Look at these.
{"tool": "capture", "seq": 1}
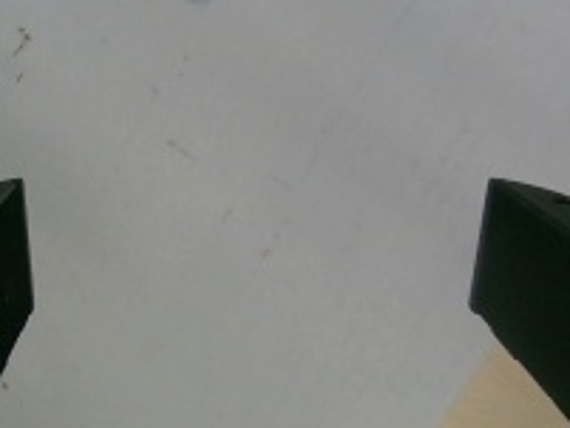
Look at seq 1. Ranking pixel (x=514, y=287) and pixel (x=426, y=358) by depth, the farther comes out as pixel (x=426, y=358).
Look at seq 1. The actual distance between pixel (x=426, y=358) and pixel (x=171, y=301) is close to 12.8 cm.
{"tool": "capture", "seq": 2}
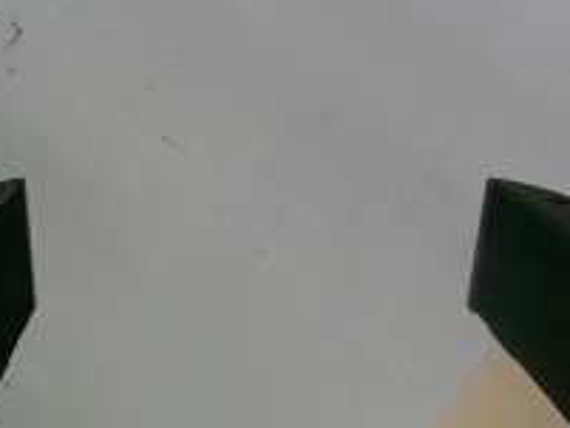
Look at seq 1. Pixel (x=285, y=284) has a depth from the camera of 31.0 cm.
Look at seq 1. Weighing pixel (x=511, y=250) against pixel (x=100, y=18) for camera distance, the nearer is pixel (x=511, y=250).
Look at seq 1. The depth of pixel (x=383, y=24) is 30.5 cm.
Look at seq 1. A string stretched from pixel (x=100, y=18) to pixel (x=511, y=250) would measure 25.3 cm.
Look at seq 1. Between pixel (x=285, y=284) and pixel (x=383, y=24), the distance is 13.6 cm.
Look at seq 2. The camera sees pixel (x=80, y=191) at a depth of 29.6 cm.
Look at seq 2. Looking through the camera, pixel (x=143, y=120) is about 29.5 cm away.
